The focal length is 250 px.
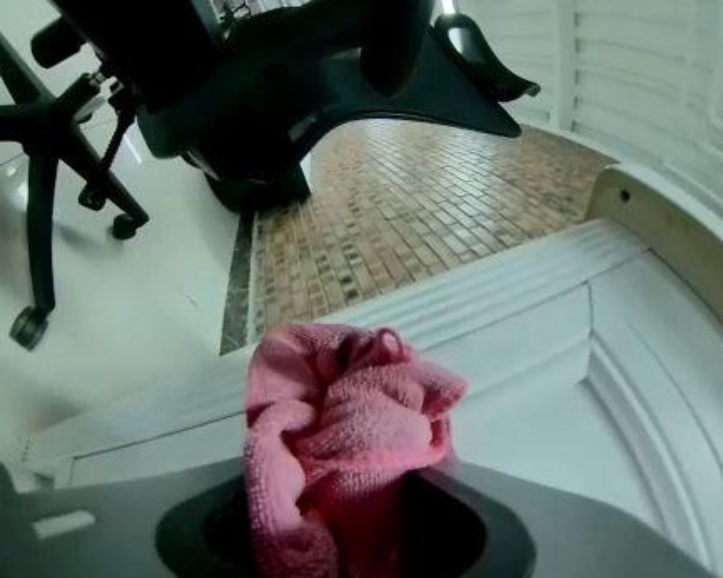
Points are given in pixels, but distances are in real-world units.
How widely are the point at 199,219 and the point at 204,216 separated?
64 mm

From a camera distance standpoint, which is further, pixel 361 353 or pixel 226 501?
pixel 361 353

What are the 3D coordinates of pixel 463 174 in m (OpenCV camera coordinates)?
(0.563, -0.643, 1.321)

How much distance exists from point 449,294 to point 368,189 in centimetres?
139.0

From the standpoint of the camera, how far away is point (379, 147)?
1.977m

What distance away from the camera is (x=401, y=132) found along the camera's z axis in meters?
2.204

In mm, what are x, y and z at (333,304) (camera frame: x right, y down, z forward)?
(-95, 52, 835)

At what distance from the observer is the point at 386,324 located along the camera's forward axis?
0.149m

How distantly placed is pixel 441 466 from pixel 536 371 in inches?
2.83

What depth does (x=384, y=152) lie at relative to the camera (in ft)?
6.053

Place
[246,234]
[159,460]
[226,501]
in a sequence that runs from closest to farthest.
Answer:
1. [226,501]
2. [159,460]
3. [246,234]

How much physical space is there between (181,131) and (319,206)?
1268mm

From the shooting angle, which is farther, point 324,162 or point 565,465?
point 324,162

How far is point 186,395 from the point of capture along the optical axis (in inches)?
5.63

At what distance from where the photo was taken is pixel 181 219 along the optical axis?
0.857 metres

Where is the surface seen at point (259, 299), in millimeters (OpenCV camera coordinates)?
(-404, 37, 952)

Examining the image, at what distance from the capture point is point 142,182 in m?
0.670

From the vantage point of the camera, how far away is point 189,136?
206 mm

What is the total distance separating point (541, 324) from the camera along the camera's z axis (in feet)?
0.410

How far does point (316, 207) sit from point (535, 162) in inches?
51.94

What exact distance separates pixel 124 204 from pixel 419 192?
1.204 metres

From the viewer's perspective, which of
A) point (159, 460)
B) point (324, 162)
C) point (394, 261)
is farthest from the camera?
point (324, 162)
